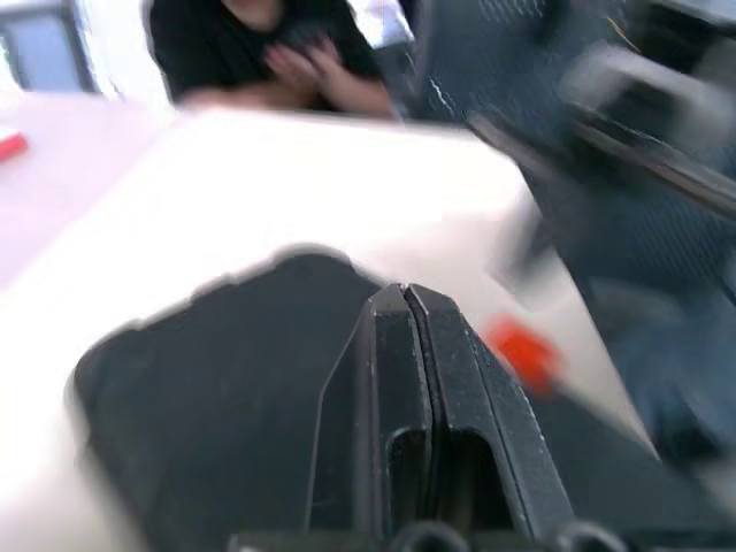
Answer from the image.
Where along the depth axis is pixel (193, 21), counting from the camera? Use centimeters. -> 85.9 cm.
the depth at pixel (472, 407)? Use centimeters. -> 6.0 cm.
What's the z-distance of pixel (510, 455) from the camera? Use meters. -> 0.056 m.
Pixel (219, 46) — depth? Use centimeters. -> 87.2 cm.
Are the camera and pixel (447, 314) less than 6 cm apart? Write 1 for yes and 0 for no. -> 0
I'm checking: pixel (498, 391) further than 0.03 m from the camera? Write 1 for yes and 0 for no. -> 1
